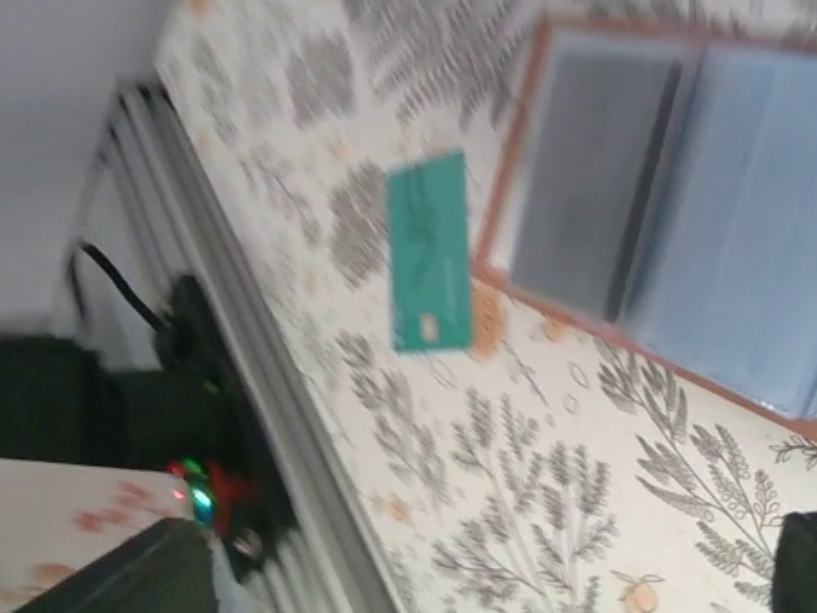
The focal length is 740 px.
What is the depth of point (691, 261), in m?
0.23
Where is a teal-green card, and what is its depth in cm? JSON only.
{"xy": [430, 303], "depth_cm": 32.8}
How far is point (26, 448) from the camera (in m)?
0.34
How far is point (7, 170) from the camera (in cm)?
61.1
